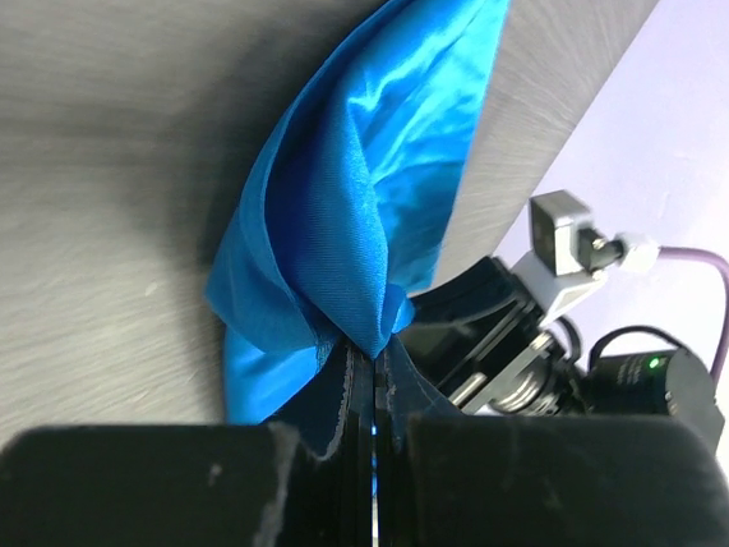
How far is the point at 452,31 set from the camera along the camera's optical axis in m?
0.18

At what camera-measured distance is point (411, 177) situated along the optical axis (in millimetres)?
233

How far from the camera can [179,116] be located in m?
0.13

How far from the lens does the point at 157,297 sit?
0.564ft

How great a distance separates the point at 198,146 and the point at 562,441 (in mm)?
137

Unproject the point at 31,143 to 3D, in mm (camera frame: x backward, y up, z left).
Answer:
(-107, 27, 70)

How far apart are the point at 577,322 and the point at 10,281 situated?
742 millimetres

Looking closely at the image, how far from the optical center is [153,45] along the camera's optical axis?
0.12m

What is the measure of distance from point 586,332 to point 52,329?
73.1 centimetres

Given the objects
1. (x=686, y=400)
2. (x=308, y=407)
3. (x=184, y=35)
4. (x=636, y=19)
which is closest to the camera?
(x=308, y=407)

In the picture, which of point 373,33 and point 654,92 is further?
point 654,92

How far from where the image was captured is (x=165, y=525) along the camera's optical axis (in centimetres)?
3.0

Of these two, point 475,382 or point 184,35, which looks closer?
point 184,35

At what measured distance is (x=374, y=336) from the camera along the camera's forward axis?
0.13 meters

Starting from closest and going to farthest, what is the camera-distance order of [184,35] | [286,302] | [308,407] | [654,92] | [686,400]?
[308,407] < [184,35] < [286,302] < [686,400] < [654,92]

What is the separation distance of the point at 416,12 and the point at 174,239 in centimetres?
11.2

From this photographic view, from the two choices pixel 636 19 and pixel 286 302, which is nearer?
pixel 286 302

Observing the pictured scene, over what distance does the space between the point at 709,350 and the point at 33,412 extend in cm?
76.8

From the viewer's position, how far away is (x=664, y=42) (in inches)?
24.56

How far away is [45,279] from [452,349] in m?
0.22

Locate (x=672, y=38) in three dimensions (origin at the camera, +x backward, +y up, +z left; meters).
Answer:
(-0.620, 0.299, -0.392)

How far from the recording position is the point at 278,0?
0.14 metres

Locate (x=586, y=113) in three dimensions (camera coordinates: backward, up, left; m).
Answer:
(-0.679, 0.221, -0.307)
